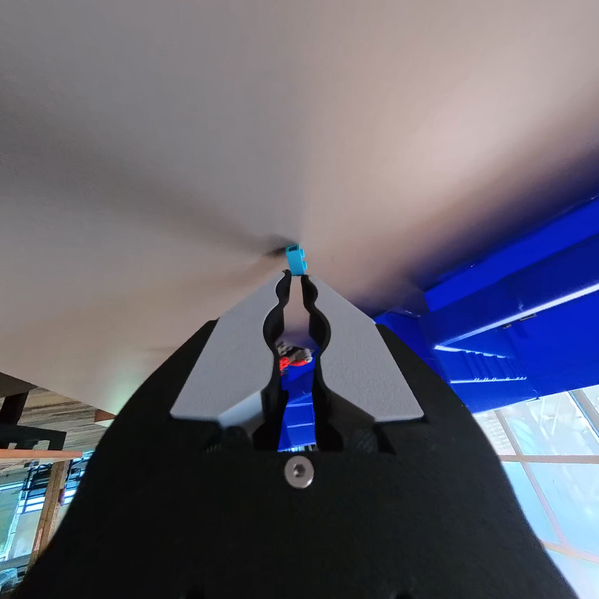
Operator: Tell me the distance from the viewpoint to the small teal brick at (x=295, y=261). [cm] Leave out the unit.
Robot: 14
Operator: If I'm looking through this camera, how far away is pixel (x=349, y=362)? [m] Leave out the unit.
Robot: 0.08
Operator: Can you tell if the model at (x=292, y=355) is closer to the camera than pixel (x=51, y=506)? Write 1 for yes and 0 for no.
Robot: 1
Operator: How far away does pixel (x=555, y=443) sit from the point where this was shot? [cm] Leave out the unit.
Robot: 220
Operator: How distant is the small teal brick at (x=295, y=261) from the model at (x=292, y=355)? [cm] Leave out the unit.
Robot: 13
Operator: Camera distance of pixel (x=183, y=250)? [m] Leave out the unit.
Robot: 0.13
